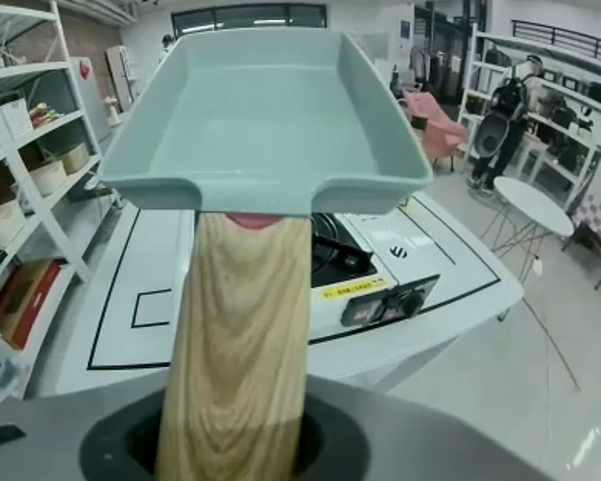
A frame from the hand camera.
<question>Camera distance of the stove near (365,261)? A rough figure will do.</question>
<answer>Roughly 28 centimetres.</answer>
<question>Estimate how far from the lens pixel (147,62) is. A rough figure will do.</question>
<answer>Roughly 346 centimetres.</answer>
<question>Not the pixel distance, the real one: how far is the stove near (365,261) from pixel (114,222)? A rough figure will do.</question>
<answer>Roughly 231 centimetres.</answer>
<question>What is the distance between pixel (324,344) and pixel (165,324), measured point to point? A rough figure will do.</question>
<answer>Roughly 22 centimetres.</answer>
<question>How much distance separates the camera from pixel (239,59)? A rough figure will do.</question>
<answer>Roughly 16 centimetres.</answer>
